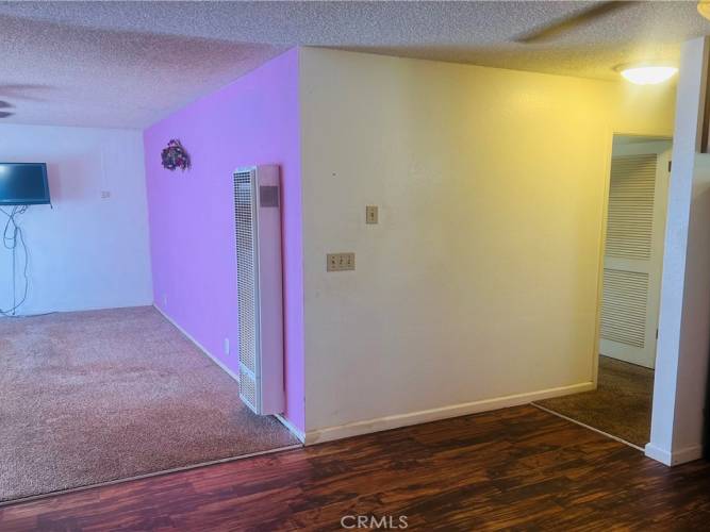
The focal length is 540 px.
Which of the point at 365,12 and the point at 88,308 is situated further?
the point at 88,308

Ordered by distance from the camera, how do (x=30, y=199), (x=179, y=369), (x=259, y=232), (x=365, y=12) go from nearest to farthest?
(x=365, y=12) < (x=259, y=232) < (x=179, y=369) < (x=30, y=199)

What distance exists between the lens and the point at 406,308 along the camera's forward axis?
335 cm

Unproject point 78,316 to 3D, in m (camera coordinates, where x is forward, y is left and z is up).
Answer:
(6.53, 3.27, -0.60)

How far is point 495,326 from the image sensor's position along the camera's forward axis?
3.63 meters

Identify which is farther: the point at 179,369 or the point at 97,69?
the point at 179,369

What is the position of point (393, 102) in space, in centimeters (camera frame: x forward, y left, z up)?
(316, -23, 96)

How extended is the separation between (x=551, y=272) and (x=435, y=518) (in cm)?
198

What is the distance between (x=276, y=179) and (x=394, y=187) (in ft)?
2.30

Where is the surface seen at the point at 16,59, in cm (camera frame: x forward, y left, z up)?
(322, 196, 120)

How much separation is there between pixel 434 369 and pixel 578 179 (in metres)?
1.67

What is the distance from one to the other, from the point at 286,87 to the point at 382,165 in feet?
2.29

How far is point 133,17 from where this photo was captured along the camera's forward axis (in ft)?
7.99

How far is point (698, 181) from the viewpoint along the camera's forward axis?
9.00 feet

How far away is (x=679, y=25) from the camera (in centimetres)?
244

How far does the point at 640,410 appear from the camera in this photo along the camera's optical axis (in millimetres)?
3655

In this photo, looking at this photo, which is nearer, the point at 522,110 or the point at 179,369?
the point at 522,110

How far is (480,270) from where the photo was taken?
354 centimetres

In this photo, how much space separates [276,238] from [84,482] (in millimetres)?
1610

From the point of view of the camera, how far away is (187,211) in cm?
529

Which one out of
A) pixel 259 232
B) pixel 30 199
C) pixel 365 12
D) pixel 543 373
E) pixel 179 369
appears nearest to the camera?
pixel 365 12

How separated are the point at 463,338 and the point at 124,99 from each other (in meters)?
3.41

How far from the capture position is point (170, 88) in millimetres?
4137
